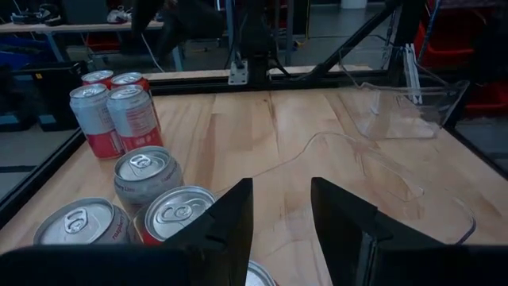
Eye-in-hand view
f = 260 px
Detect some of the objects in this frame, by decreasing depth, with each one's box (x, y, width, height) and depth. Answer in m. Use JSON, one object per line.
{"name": "red plastic bin", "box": [85, 32, 36, 20], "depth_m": 3.187}
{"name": "wooden workbench", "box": [0, 21, 164, 12], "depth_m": 2.265}
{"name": "black storage box", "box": [13, 61, 75, 70], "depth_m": 2.124}
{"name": "red plastic bin", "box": [465, 82, 43, 36], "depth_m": 1.677}
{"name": "red plastic bin", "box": [414, 10, 75, 58], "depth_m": 1.451}
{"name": "wooden workbench", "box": [0, 88, 508, 198], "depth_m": 0.499}
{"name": "clear plastic container", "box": [340, 47, 129, 93], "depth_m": 0.466}
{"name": "silver red soda can", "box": [82, 70, 32, 19], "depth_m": 0.463}
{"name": "silver red soda can", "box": [111, 72, 49, 58], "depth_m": 0.461}
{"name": "silver red soda can", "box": [70, 84, 53, 75], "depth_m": 0.399}
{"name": "silver red soda can", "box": [107, 85, 57, 66], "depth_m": 0.391}
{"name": "silver red soda can", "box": [114, 146, 69, 72], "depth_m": 0.248}
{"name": "silver red soda can", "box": [140, 186, 75, 59], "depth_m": 0.201}
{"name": "silver red soda can", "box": [33, 198, 107, 47], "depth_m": 0.199}

